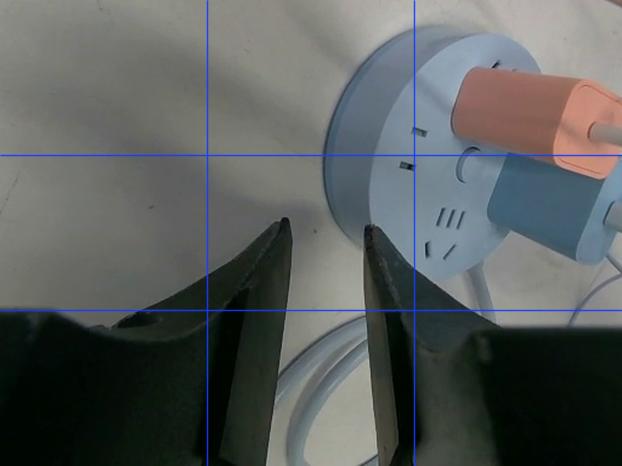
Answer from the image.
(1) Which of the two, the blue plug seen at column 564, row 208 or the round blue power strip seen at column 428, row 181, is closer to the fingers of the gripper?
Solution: The round blue power strip.
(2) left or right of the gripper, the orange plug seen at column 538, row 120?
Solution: Right.
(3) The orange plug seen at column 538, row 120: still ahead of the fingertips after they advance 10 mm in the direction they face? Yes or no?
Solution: Yes.
